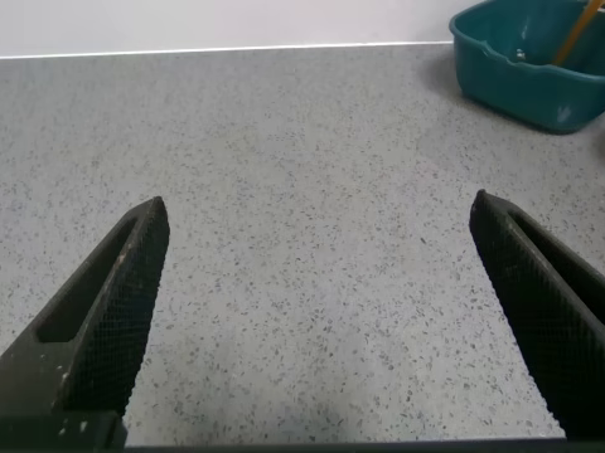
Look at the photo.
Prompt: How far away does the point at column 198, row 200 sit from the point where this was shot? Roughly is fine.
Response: 37 cm

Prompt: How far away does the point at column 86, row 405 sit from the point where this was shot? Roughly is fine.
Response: 7 cm

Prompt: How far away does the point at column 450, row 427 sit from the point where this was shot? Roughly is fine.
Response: 24 cm

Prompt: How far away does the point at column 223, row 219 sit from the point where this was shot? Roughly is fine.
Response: 36 cm

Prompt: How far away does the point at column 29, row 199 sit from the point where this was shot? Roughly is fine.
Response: 37 cm

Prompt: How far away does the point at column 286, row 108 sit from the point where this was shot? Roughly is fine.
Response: 49 cm

